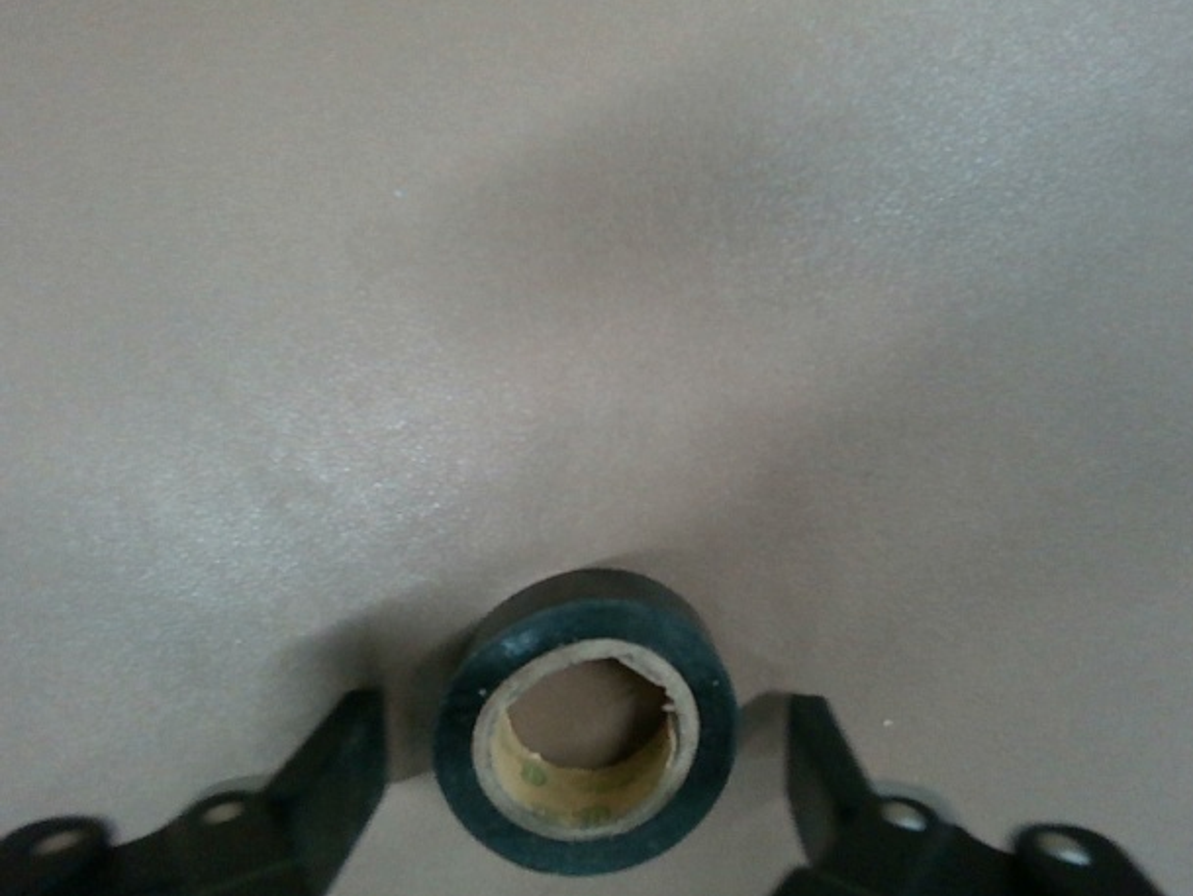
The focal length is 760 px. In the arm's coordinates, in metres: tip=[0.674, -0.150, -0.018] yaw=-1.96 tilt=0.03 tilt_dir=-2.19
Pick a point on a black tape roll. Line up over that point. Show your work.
Black tape roll: pixel (590, 720)
Going straight down, the gripper lands at: (585, 750)
Offset right in the image: about 0.001 m
Offset up in the image: about 0.012 m
Image right, in the arm's axes = (cos(yaw), sin(yaw)) = (cos(-1.96), sin(-1.96)) = (-0.379, -0.925)
Image up, in the arm's axes = (-sin(yaw), cos(yaw)) = (0.925, -0.379)
Move = offset right * image right + offset up * image up = 0.001 * (-0.379, -0.925) + 0.012 * (0.925, -0.379) = (0.011, -0.005) m
Target = tip + move = (0.674, -0.150) + (0.011, -0.005) = (0.685, -0.155) m
Distance to move = sqrt(0.011^2 + (-0.005)^2) = 0.012 m
Lined up already (within 0.02 m)? 0.012 < 0.02, so yes
